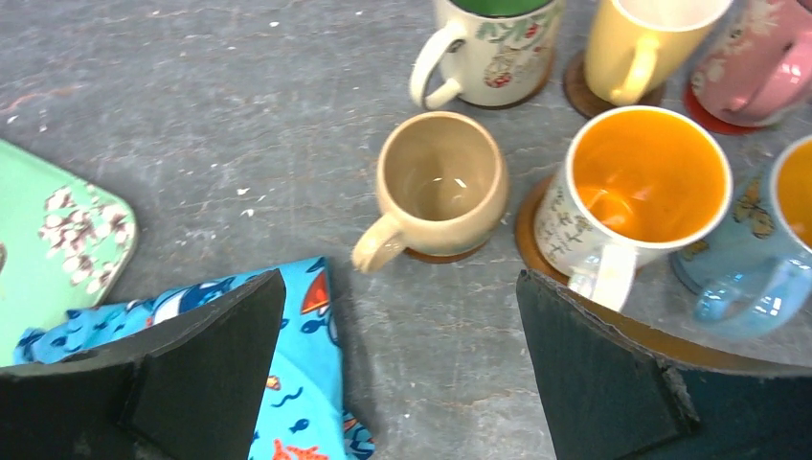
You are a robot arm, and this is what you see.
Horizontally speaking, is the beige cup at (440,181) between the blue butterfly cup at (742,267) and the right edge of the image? no
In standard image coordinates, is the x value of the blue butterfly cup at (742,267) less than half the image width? no
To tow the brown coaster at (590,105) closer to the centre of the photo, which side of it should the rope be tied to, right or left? left
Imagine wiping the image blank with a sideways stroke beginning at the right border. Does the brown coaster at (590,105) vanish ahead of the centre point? yes
